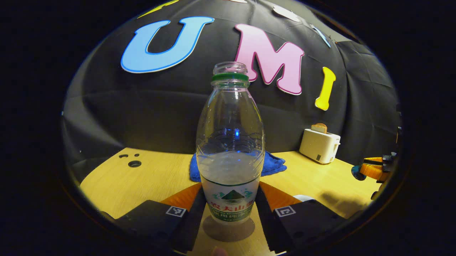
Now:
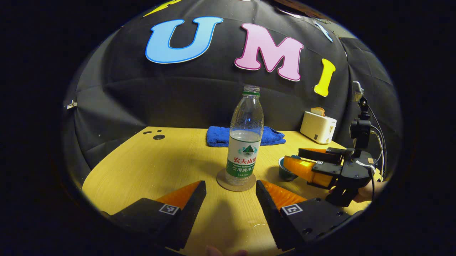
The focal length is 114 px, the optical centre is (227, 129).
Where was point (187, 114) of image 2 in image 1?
[166, 137]
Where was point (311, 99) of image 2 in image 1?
[311, 114]
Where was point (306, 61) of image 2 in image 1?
[307, 71]
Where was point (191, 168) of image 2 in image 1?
hidden
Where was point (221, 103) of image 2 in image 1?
hidden
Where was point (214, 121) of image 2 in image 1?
hidden
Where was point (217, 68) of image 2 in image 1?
[203, 79]
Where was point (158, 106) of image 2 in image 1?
[133, 124]
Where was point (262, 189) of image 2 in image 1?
on the gripper
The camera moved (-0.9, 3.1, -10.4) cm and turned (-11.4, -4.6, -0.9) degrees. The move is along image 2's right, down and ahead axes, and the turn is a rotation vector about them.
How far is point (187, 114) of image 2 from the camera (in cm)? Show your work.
Match in image 1: (166, 137)
Lens distortion: too large to triangulate
Depth ≈ 48.1 cm
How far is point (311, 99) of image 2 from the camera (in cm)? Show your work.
Match in image 1: (311, 114)
Lens distortion: too large to triangulate
Depth ≈ 51.9 cm
